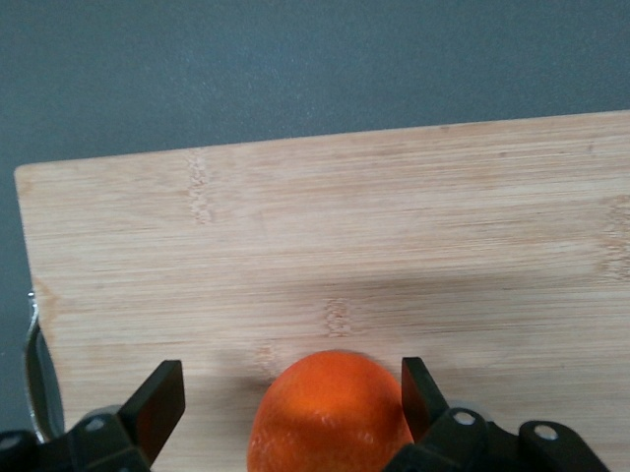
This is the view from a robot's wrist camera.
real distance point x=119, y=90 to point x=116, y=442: 16.1 cm
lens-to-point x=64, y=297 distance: 18.9 cm
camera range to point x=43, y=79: 18.9 cm
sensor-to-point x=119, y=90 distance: 18.6 cm
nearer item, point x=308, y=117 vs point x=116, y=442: point x=116, y=442
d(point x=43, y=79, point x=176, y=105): 7.0 cm
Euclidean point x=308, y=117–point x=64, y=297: 15.0 cm
